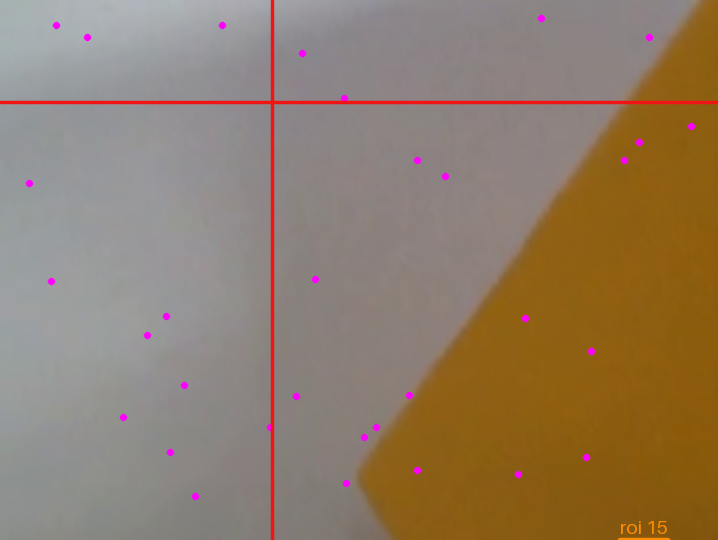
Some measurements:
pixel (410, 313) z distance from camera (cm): 17.9
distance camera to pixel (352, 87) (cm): 20.4
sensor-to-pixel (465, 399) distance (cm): 11.3
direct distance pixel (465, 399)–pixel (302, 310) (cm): 6.4
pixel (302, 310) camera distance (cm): 17.4
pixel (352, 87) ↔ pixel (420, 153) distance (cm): 1.9
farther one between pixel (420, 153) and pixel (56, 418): pixel (420, 153)
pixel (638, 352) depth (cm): 9.2
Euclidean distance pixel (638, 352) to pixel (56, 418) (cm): 9.2
